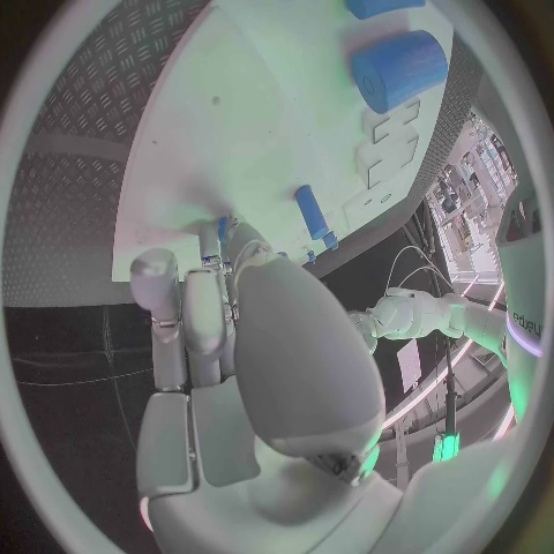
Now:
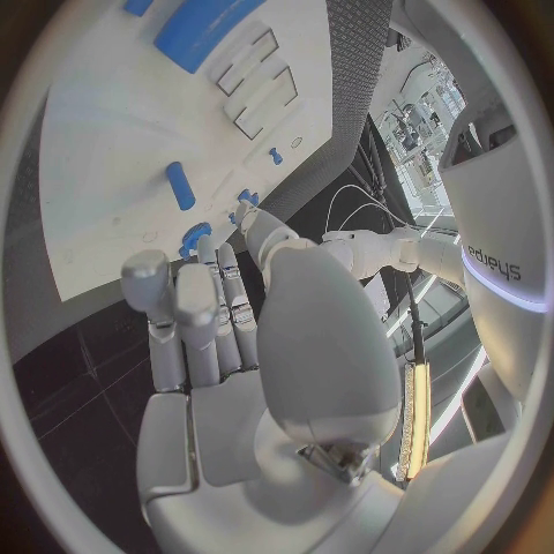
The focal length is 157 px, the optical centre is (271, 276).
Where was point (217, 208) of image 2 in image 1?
[301, 242]
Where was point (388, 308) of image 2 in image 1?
[419, 376]
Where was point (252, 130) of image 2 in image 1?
[373, 181]
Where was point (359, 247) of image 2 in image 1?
[418, 307]
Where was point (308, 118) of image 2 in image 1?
[400, 179]
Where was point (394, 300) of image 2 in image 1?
[429, 368]
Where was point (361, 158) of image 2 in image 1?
[414, 220]
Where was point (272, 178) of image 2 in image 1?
[353, 225]
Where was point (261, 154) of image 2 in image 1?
[359, 202]
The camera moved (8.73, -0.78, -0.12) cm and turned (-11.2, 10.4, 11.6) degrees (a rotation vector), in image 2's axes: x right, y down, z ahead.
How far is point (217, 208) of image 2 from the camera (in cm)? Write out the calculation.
Same point in image 1: (301, 242)
Lens distortion: too large to triangulate
Estimated depth: about 26.3 cm
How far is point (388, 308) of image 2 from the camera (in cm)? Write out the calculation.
Same point in image 1: (419, 376)
Lens distortion: too large to triangulate
Estimated depth: about 106.3 cm
